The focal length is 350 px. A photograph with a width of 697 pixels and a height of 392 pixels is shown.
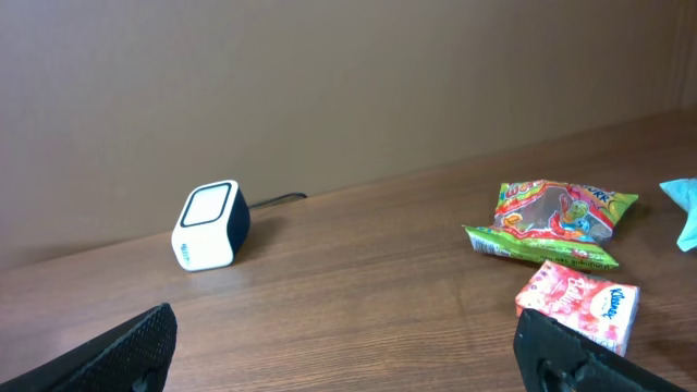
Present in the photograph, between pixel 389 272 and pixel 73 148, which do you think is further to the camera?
pixel 73 148

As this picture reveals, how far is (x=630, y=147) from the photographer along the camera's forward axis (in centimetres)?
51.2

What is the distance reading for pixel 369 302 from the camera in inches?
14.51

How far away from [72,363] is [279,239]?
48.0cm

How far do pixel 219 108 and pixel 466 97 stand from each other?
0.405 meters

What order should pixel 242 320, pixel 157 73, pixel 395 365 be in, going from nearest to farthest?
pixel 395 365, pixel 242 320, pixel 157 73

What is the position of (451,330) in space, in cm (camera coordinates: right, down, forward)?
(9.4, 12.0, 31.1)

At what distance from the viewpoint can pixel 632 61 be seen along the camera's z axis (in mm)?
550

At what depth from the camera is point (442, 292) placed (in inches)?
13.95

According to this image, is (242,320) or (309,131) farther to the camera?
(309,131)

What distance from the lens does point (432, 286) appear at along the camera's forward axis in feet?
1.195

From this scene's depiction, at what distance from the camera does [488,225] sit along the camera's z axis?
435 millimetres

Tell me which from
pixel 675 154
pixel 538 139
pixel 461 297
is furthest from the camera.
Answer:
pixel 538 139

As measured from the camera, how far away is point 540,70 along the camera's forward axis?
21.86 inches

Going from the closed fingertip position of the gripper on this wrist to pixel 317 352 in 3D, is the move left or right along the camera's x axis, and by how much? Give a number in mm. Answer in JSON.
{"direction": "left", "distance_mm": 26}

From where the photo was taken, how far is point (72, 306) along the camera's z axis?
52.1 centimetres

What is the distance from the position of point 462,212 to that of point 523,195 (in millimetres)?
82

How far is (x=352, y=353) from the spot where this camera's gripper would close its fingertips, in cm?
24.8

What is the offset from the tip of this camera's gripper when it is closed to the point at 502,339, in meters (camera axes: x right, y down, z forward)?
(0.130, 0.084, 0.195)

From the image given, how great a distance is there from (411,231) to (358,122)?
0.221m

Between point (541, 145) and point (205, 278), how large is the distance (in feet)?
1.887

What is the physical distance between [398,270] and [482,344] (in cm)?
13.0

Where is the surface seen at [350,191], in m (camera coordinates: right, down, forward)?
(0.009, -0.006, 0.627)

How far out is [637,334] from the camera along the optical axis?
26.3cm

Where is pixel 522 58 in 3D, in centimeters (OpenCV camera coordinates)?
(27.6, -21.3, 54.7)

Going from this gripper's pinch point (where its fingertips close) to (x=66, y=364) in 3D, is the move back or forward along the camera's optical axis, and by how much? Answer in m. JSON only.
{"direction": "back", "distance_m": 0.032}

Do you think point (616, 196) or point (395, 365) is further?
point (616, 196)
